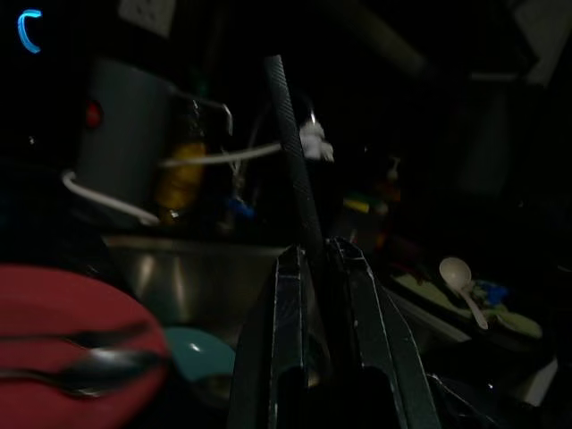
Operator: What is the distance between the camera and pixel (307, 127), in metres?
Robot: 0.587
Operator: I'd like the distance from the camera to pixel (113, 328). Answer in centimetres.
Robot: 29.8
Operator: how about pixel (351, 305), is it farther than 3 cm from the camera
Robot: Yes
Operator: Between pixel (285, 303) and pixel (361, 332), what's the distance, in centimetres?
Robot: 1.7
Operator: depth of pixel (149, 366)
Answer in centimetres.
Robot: 26.6
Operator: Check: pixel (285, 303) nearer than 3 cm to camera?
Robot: No
